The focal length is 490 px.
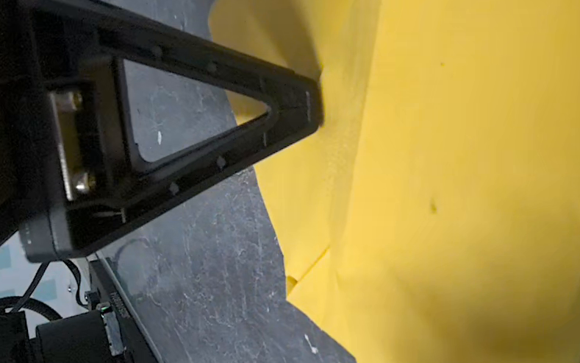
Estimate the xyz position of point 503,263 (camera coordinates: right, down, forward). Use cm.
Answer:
(3.9, 1.4, 8.7)

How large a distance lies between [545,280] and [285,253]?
0.352 feet

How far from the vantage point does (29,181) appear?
0.13 metres

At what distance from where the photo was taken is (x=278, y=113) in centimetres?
14.6

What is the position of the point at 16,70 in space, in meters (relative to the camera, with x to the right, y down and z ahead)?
(-0.066, -0.025, 0.123)

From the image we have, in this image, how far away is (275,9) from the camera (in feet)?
0.55

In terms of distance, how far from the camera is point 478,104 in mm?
86

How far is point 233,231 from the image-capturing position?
22.5cm

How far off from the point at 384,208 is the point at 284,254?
0.08 m

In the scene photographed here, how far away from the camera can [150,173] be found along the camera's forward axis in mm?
156

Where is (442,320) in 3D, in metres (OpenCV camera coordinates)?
(0.031, 0.026, 0.099)

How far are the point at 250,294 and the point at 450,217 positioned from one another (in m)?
0.14

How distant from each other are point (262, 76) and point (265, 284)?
0.301 feet

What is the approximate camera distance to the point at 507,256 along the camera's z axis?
0.09m

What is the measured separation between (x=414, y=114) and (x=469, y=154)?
14 mm

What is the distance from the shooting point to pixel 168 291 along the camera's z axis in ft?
1.06

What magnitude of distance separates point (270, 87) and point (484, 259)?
0.08m

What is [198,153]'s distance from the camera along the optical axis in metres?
0.15
